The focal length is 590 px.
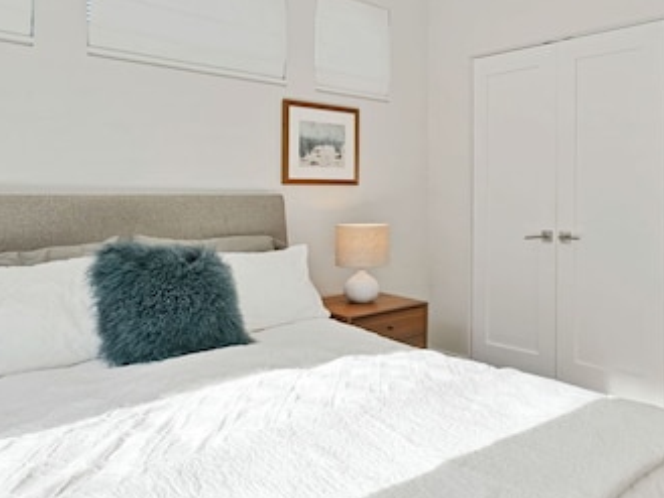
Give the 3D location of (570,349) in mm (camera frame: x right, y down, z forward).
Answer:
(1400, 584, 3331)

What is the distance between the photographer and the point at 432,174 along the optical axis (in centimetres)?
404

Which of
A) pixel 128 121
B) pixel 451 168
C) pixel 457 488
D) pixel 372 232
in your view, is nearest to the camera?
pixel 457 488

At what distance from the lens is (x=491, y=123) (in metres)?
3.64

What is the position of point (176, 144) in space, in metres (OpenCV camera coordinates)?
(-0.73, -0.52, 2.94)

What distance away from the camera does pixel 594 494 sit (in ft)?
3.60

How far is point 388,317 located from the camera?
3196 mm

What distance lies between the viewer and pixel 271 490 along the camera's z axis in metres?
1.15

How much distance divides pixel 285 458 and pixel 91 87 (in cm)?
205

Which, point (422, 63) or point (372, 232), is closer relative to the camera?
point (372, 232)

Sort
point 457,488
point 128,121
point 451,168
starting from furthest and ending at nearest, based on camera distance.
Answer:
point 451,168 > point 128,121 > point 457,488

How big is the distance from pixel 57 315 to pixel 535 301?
2560 mm

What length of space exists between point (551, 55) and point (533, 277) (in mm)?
1344

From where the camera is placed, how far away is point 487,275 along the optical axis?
3.78 m

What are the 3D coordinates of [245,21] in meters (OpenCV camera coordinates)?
(-0.45, -1.22, 3.11)

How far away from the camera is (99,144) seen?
8.94ft

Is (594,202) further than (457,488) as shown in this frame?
Yes

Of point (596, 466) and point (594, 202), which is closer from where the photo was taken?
point (596, 466)

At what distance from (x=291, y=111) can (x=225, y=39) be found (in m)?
0.52

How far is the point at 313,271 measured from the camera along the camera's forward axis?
11.5 ft

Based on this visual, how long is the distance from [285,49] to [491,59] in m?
1.33

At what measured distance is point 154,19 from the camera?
282 cm

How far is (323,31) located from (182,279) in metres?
1.91
